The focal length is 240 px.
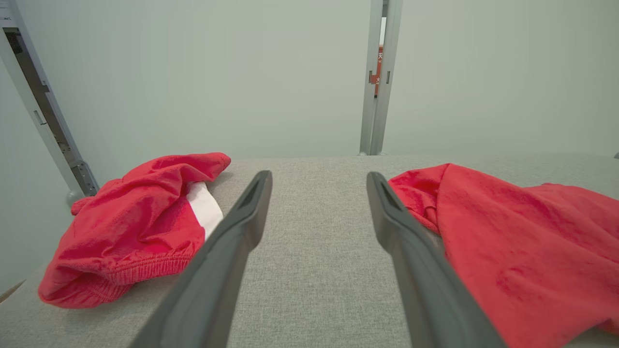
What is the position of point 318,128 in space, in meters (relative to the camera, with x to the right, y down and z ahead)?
(0.032, -0.124, 0.753)

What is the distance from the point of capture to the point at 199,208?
0.306 meters

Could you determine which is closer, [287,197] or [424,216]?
[424,216]

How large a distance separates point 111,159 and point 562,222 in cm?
109.9

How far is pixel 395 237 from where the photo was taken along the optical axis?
80mm

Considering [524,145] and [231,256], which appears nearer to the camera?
[231,256]

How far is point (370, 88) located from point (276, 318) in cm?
65.3

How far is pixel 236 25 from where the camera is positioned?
2.030 ft

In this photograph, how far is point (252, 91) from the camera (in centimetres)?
69.8

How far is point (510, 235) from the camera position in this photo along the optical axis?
0.222m

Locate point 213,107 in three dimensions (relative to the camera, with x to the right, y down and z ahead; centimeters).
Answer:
(-29.2, -18.3, 71.9)

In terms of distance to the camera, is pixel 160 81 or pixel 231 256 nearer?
pixel 231 256

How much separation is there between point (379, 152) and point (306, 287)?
2.113 ft

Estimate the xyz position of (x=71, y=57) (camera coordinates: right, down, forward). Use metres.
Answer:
(-0.683, -0.317, 0.641)

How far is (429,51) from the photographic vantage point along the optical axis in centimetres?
65.1

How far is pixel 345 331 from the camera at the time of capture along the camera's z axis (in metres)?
0.191

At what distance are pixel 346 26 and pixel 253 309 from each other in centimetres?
67.0

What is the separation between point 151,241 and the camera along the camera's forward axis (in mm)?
245

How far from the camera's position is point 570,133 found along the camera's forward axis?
76.4 cm

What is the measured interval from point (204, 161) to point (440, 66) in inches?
26.88

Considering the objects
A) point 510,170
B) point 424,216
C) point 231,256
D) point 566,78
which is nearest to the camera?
point 231,256

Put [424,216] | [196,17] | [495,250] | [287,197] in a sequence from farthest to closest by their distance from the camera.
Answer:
[196,17] → [287,197] → [424,216] → [495,250]

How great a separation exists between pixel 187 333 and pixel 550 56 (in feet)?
3.341
